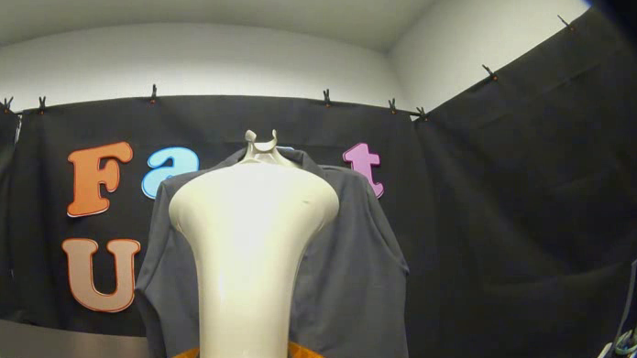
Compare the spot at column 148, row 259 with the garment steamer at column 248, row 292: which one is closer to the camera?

The garment steamer at column 248, row 292

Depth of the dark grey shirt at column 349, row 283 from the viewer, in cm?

47.9 cm

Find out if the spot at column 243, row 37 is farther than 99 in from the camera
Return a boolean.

False

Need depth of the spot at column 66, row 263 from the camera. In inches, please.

31.9 in

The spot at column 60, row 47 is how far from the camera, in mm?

1382 mm

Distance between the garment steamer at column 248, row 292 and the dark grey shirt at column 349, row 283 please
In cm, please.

40.8 cm

